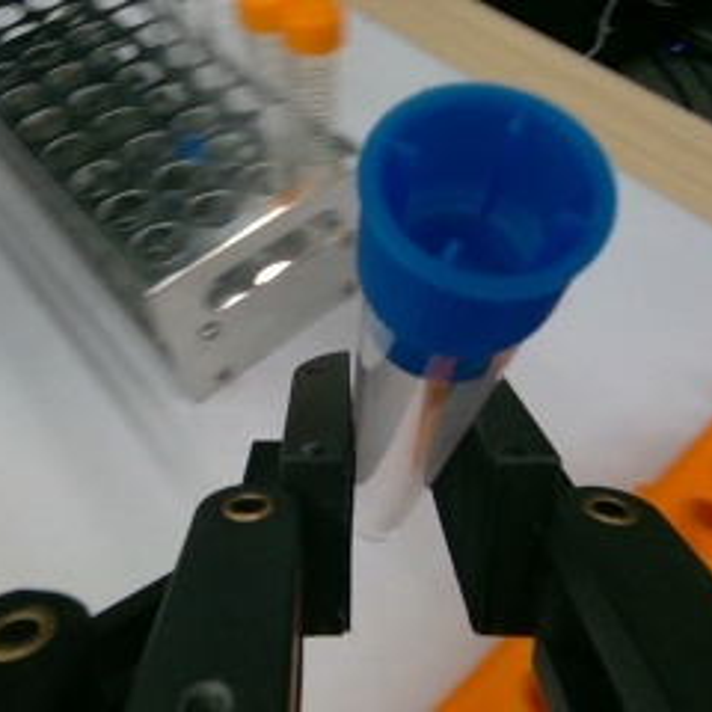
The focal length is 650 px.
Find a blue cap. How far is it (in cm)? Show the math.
Position in the image: (485, 179)
Endpoints: (488, 87), (488, 357)
Size in the image = 357 - 87 = 270 px
Real size ≈ 2.0 cm
Distance = focal length × real size / size in the image = 650 × 2.0 / 270 = 4.8 cm
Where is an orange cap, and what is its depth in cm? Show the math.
Position in the image: (318, 43)
Endpoints: (283, 28), (342, 28)
Size in the image = 342 - 283 = 59 px
Real size ≈ 1.9 cm
Distance = focal length × real size / size in the image = 650 × 1.9 / 59 = 20.9 cm
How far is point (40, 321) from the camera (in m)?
0.30
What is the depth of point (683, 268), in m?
0.30
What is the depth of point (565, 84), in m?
0.41
